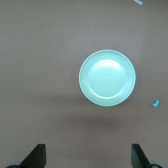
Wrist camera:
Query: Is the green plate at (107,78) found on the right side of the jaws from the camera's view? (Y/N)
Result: Y.
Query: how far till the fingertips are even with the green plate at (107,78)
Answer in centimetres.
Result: 37.2
